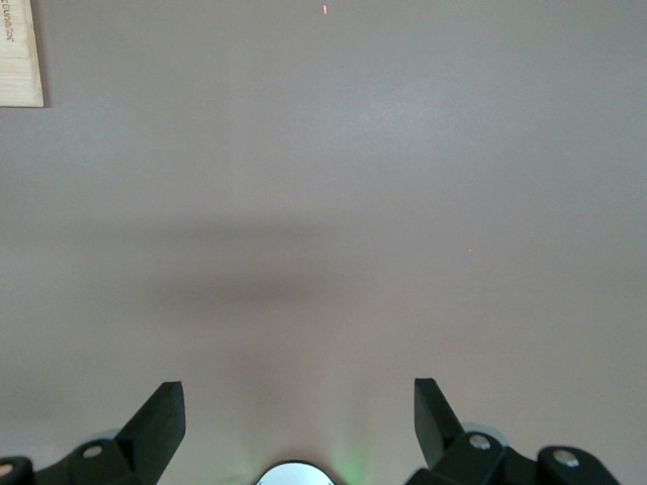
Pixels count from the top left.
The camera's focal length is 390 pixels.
Question: If I drew a straight line from the point at [348, 378] to the point at [102, 467], how long would it be (centimeters)?
Answer: 59.5

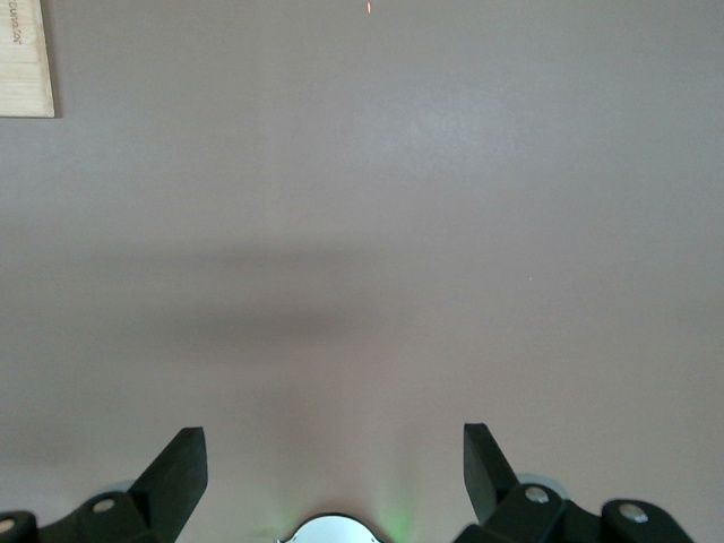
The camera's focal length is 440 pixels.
Question: If I drew a straight line from the point at [127, 156] to the point at [437, 475], how long would it be (centimeters)?
Answer: 64.8

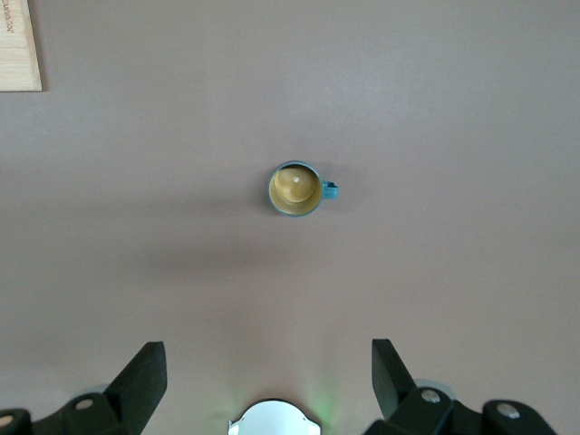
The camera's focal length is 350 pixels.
Question: If I drew a straight line from the point at [545, 35] to the point at [52, 14], how long would it be (centimeters)?
Answer: 78.2

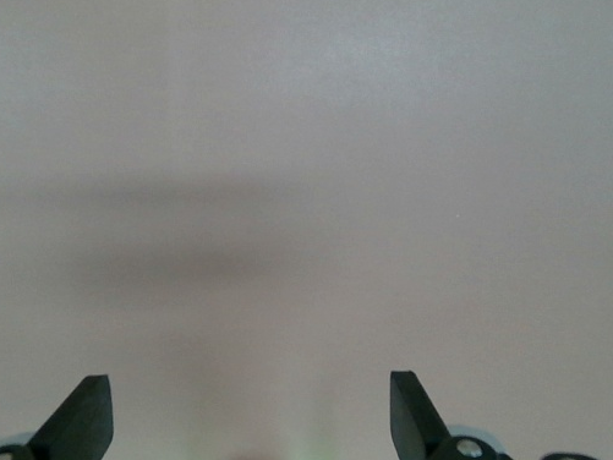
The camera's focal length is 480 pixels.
Question: If I drew a straight line from the point at [284, 0] to the point at [521, 437], how long would it be (centimeters)?
Answer: 68.0

